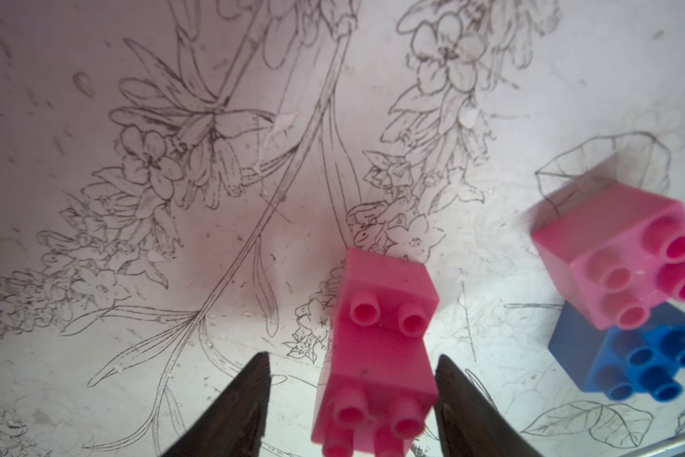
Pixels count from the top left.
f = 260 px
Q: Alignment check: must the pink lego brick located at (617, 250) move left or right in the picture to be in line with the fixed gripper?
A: Left.
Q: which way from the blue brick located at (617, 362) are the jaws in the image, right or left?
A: Left.
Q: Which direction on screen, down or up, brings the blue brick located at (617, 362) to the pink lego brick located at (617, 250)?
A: Up.
